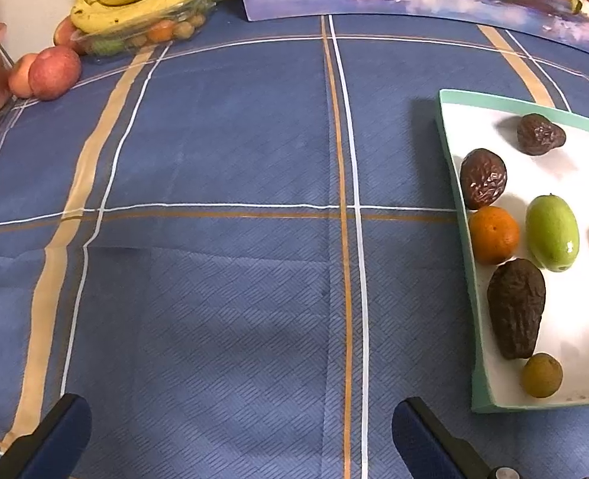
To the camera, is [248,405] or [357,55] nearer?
[248,405]

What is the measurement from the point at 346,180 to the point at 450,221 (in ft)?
0.258

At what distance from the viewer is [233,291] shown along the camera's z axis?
0.224m

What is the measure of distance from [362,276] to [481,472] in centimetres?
16.0

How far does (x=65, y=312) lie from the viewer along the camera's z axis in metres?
0.227

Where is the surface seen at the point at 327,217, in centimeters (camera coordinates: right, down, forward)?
(2.3, -1.5, 24.5)

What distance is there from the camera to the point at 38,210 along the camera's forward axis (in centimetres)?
28.4

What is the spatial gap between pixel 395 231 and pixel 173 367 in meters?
0.167

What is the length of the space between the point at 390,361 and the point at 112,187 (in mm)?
254

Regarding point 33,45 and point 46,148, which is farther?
point 33,45

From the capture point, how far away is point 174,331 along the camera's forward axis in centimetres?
21.4

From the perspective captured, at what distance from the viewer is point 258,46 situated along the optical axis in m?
0.361

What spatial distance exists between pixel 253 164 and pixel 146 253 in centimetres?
10.5

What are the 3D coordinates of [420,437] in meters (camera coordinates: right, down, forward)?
(0.037, 0.052, 0.085)

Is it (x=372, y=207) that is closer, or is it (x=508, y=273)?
(x=508, y=273)

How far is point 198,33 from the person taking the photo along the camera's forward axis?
1.326ft

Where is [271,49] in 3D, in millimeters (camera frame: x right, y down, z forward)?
(-17, -206, 355)

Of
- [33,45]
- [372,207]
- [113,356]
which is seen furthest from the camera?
[33,45]

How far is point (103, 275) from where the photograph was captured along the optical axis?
0.786 ft

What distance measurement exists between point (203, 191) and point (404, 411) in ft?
0.712

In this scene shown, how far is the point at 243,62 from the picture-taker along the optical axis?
0.347 metres

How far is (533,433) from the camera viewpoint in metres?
0.160

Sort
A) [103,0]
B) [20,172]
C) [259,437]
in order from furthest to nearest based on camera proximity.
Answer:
[103,0], [20,172], [259,437]
